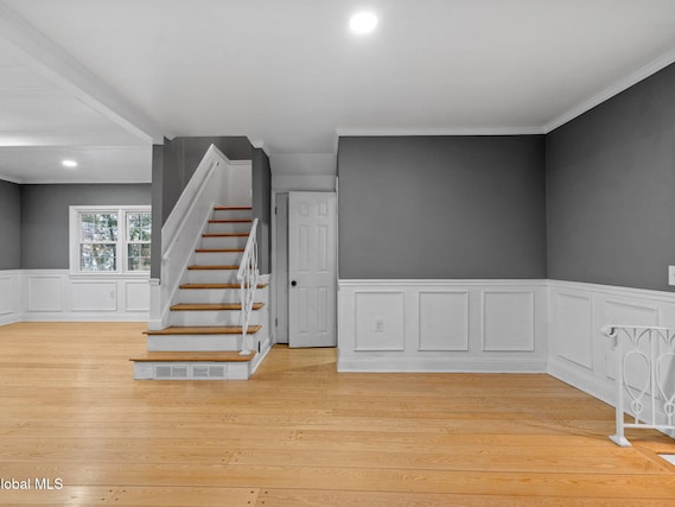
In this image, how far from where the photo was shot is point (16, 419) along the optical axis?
2.89 meters

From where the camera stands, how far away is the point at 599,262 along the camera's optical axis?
3532 millimetres

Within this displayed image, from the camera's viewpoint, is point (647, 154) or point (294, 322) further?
point (294, 322)

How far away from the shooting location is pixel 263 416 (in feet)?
9.93

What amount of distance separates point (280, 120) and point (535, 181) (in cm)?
260

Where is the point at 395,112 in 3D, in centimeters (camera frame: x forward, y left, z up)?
(382, -52, 126)

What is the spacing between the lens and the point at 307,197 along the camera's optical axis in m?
5.47

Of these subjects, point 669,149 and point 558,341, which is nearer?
point 669,149

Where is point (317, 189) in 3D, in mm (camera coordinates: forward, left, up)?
(5630, 273, 850)

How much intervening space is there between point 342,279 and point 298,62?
2.17 meters

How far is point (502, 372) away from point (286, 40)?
359 centimetres

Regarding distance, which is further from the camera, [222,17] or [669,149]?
[669,149]

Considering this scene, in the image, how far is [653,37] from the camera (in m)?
2.59

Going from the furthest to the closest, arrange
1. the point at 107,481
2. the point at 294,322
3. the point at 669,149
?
the point at 294,322
the point at 669,149
the point at 107,481

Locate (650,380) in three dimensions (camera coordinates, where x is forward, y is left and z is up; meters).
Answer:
(2.95, -2.11, -0.86)

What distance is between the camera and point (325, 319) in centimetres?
553

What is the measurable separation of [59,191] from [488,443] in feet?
25.2

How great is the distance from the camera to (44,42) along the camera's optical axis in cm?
247

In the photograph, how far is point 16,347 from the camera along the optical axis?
16.9ft

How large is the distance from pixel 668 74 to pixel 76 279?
8097 mm

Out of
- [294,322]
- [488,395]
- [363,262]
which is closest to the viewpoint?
[488,395]

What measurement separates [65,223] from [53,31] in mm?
5788

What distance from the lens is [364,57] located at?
2.78 meters
